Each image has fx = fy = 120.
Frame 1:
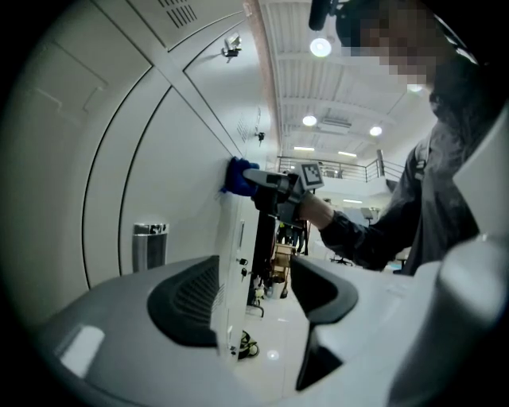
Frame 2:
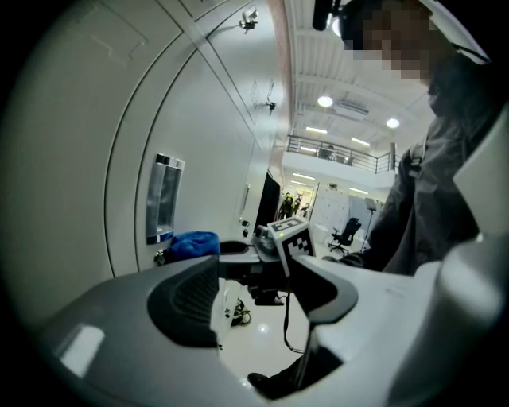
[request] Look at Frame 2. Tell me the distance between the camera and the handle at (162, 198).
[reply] 0.124 m
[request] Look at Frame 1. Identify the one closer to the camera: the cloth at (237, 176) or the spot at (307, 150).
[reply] the cloth at (237, 176)
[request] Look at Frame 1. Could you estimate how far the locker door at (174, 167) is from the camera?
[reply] 0.123 m
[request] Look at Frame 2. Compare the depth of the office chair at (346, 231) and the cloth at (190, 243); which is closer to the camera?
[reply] the cloth
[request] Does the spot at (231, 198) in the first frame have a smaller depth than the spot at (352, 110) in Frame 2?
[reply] yes
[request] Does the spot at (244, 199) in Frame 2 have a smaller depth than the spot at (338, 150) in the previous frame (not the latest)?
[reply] yes
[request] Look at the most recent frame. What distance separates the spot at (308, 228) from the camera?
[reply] 0.177 m
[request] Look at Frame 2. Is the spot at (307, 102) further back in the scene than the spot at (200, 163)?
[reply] yes
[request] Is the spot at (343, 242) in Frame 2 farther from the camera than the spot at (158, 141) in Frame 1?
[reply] yes
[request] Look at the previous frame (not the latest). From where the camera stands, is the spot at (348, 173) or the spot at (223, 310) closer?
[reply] the spot at (223, 310)
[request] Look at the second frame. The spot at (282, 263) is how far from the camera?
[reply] 0.160 m
